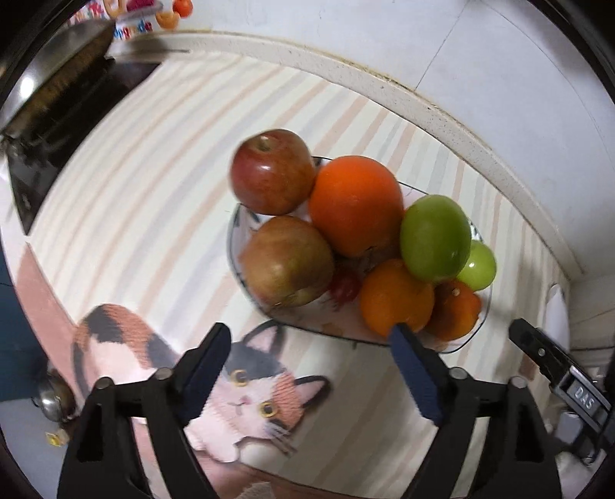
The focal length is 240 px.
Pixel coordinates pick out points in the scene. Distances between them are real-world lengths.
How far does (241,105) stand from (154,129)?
12.3 cm

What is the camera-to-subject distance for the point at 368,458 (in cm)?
17.6

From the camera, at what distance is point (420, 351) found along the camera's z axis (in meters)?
0.083

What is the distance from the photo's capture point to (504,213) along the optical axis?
10.70 inches

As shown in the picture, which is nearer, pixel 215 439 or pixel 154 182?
pixel 215 439

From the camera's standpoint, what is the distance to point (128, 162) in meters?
0.214

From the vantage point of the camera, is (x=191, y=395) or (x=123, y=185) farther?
(x=123, y=185)

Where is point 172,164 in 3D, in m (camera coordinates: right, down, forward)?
(-0.157, -0.110, 0.220)

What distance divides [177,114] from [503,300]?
0.510 metres

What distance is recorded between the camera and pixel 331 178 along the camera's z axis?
6.20 inches

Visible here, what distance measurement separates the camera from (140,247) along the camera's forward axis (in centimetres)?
19.6

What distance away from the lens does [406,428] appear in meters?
0.188

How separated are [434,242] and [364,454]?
0.711 ft

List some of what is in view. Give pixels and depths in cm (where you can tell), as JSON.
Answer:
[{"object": "glass plate", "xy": [235, 230]}, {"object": "pale ledge", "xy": [442, 115], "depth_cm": 24.3}, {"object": "small red tomato", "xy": [345, 286], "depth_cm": 18.9}]

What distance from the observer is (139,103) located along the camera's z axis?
9.28 inches

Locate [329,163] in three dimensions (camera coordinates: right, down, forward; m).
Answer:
(0.015, -0.073, 0.167)

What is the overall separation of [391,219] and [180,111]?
0.301 meters

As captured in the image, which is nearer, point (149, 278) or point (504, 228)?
point (149, 278)
